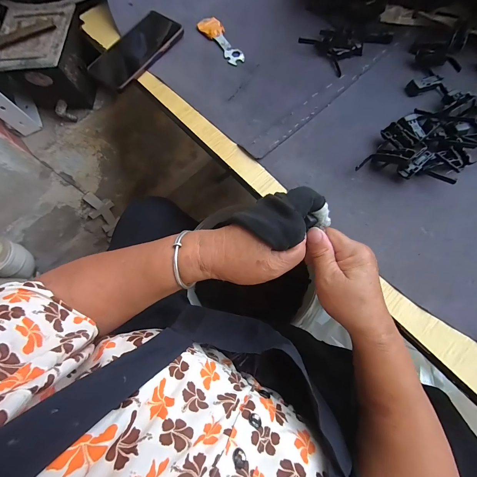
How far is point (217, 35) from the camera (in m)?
0.439
